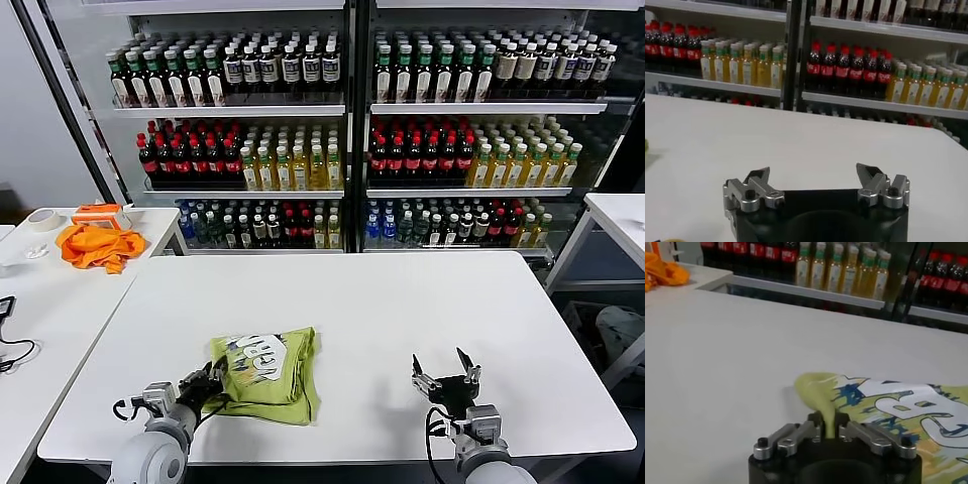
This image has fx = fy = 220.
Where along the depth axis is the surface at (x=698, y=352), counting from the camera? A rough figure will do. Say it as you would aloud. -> thirty-one centimetres
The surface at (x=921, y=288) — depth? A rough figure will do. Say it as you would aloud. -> ninety-eight centimetres
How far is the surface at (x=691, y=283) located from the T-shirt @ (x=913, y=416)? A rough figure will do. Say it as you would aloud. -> sixty-one centimetres
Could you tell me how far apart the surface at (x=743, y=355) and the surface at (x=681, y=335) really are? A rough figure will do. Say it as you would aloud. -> eleven centimetres
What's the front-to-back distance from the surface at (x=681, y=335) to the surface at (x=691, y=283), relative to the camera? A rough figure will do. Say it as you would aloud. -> twenty-four centimetres
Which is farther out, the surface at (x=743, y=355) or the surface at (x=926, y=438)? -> the surface at (x=743, y=355)
